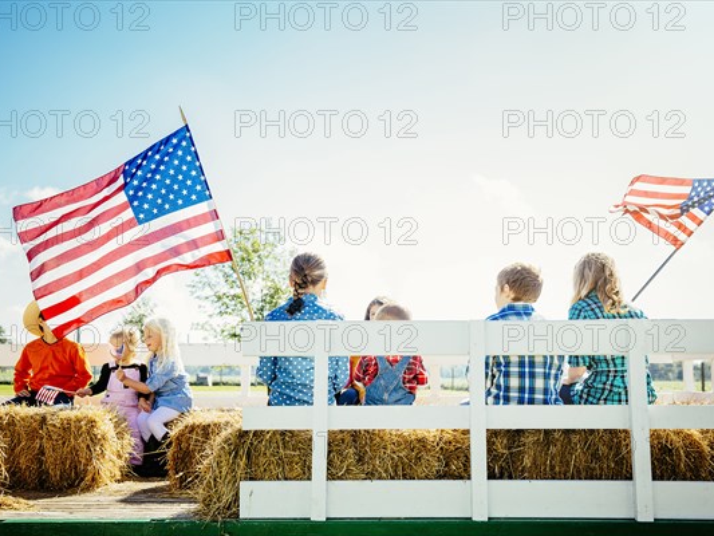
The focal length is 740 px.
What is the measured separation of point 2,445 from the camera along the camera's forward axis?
19.0 ft

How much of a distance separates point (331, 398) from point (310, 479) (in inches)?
24.0

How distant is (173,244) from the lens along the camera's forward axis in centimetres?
605

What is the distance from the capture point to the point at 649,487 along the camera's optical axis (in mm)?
3779

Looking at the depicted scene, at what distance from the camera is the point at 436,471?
403 centimetres

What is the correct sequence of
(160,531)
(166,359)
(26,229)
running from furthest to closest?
(166,359), (26,229), (160,531)

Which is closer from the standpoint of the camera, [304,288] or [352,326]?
[352,326]

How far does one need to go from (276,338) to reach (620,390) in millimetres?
2201

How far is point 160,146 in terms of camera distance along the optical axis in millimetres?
6168

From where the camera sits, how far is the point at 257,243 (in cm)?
3615

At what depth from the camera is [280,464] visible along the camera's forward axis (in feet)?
13.1

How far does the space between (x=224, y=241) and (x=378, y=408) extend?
263cm

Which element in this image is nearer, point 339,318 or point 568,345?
point 568,345

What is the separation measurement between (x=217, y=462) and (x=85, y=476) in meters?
2.32

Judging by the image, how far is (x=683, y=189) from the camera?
8.25 metres

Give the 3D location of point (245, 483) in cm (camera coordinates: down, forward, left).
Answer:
(113, 388, 58)

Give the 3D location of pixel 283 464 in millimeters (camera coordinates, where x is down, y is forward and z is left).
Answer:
(1062, 3989, 399)

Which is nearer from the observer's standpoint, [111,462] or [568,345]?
[568,345]

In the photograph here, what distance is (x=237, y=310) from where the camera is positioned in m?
36.7

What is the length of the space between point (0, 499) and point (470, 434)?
3.14 m

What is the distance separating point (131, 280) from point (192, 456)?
1.51 metres

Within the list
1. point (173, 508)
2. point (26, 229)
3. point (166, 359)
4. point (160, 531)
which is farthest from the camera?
point (166, 359)

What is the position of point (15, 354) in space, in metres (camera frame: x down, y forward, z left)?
(1.37, 11.71, 5.40)
